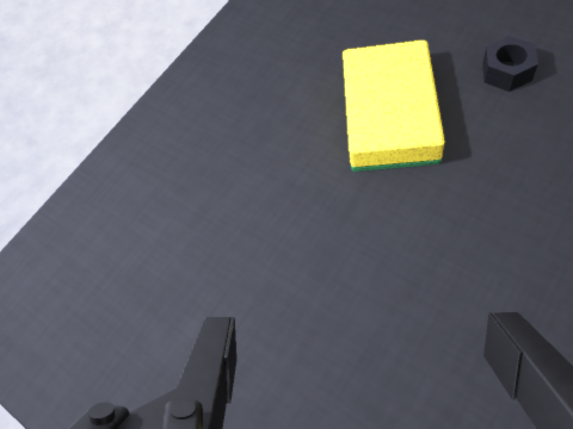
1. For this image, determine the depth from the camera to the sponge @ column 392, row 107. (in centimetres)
41.8 cm.
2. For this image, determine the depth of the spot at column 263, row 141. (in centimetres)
46.1 cm.
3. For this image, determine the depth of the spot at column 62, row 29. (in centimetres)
174.5 cm.
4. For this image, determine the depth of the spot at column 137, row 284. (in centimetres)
41.4 cm.
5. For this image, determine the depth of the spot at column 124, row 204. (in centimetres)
45.3 cm.
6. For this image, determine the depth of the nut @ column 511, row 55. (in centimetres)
45.0 cm.
